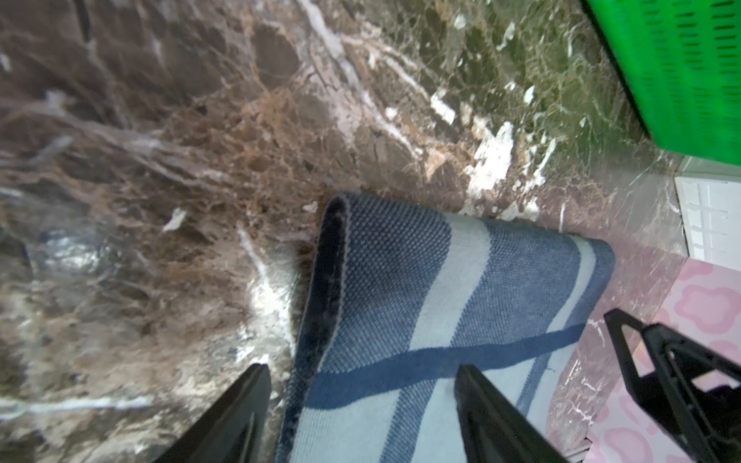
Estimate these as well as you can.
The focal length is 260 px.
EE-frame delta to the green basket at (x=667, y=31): Right: 17.3 cm, then up: 11.6 cm, then forward: 11.7 cm.
